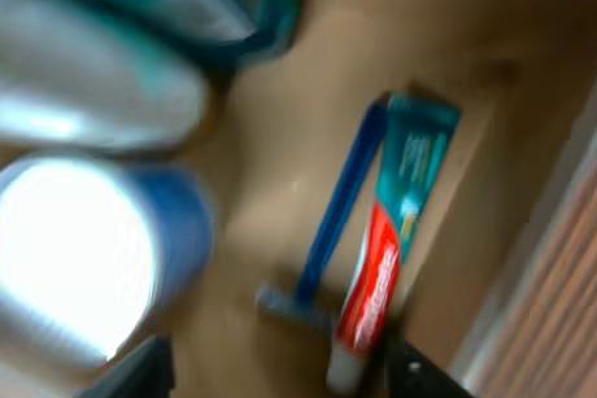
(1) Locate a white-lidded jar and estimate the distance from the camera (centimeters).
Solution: [79, 259], 16 cm
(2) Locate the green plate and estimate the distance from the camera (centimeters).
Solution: No green plate in this image
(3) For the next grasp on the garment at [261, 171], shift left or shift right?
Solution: Not in the image
